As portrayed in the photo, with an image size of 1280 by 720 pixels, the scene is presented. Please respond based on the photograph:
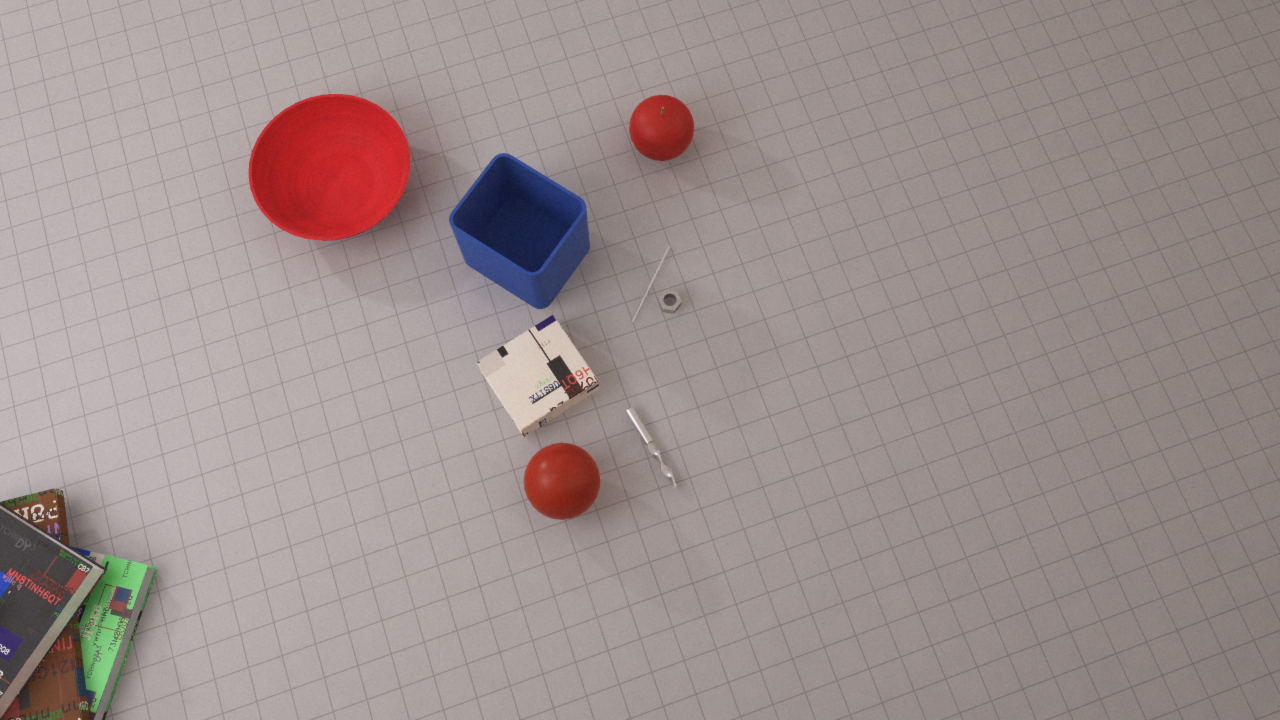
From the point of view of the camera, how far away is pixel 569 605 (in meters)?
0.96

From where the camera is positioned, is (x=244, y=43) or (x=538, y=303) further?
(x=244, y=43)

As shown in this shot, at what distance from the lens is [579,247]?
1013 millimetres

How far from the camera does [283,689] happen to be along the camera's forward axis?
3.070 feet

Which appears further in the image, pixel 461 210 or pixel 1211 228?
pixel 1211 228

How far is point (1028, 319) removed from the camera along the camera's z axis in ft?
3.39

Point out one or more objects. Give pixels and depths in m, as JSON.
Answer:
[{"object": "bin", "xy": [521, 230], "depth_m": 1.052}, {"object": "ball", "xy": [562, 481], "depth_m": 0.921}]

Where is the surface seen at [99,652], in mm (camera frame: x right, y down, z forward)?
(-455, 246, 923)

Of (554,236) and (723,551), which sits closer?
(723,551)

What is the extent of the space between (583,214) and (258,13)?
438mm

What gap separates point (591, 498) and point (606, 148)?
357mm

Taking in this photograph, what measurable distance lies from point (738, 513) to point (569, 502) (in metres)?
0.16

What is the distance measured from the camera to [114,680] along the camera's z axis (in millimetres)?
934

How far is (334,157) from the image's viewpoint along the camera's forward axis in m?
1.07

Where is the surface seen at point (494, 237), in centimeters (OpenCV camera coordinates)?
(-13.9, -11.7, 105.0)

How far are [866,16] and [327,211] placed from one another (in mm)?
577

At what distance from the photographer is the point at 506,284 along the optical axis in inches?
40.15

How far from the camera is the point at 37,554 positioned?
2.972ft
